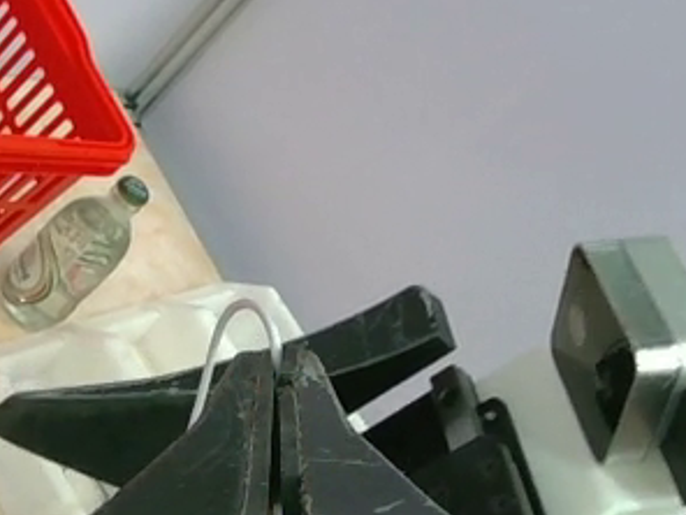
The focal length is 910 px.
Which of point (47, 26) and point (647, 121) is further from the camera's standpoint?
point (647, 121)

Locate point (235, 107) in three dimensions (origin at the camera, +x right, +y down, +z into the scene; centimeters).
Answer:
(-13.1, -17.9, 108.1)

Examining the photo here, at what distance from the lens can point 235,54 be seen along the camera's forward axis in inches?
42.38

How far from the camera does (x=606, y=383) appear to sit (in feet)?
0.71

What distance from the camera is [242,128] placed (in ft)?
3.53

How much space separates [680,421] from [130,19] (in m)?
0.92

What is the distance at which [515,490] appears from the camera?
0.22m

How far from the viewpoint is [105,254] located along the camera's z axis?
710 millimetres

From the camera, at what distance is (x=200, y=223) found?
1.12 m

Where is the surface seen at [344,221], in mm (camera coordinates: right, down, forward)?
(0, -40, 1012)

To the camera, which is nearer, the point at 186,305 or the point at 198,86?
the point at 186,305

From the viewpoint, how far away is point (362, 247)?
1.00m

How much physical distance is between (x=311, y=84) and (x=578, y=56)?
0.30m

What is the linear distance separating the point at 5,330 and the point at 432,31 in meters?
0.52

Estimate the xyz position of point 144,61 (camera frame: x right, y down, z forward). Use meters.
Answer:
(-0.244, -0.241, 1.098)

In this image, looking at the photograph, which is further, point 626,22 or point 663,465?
point 626,22

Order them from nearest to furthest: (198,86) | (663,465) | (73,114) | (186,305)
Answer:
(663,465)
(73,114)
(186,305)
(198,86)

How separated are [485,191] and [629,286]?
0.72 metres

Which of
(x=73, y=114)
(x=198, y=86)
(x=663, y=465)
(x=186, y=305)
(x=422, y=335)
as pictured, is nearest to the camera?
(x=663, y=465)

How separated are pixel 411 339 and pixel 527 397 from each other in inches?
1.36

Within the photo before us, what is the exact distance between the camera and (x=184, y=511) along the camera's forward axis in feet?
0.27

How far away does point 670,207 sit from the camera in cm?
83.6

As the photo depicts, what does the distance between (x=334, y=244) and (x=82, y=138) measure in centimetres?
45.3
